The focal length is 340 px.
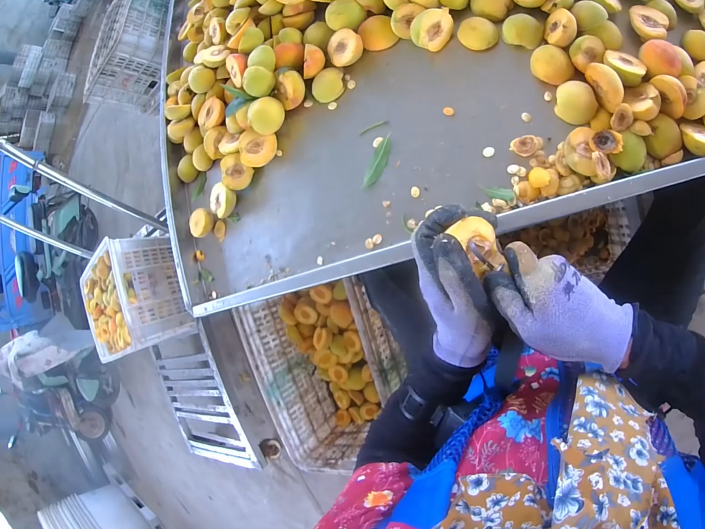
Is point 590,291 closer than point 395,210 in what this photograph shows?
Yes

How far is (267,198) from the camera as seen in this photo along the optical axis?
22.26 inches

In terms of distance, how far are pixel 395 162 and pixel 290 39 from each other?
291 mm

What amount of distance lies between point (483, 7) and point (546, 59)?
12.9cm

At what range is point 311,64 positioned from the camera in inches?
18.21

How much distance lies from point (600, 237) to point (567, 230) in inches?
3.96

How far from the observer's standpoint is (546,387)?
0.31m

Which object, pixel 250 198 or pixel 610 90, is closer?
pixel 610 90

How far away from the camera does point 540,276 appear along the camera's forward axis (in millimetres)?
221

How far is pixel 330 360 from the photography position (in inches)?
36.28

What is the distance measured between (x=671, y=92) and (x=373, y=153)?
1.441 feet

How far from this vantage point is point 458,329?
26.8cm

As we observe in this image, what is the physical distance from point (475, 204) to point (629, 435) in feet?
1.09

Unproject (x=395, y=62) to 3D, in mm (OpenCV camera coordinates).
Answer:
(55, -307, 440)

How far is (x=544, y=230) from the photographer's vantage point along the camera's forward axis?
63.8cm

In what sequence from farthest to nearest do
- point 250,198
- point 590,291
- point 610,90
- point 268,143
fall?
point 250,198
point 268,143
point 610,90
point 590,291

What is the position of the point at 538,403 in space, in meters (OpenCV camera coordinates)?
(0.187, 0.148, 0.287)

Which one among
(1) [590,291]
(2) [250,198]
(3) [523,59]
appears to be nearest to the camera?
(1) [590,291]

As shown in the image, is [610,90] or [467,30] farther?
[467,30]

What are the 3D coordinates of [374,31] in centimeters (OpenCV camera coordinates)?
(2.0, -35.3, 42.0)

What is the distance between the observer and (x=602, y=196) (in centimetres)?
29.4

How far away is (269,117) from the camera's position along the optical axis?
1.653ft

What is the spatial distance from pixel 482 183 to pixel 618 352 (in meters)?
0.28
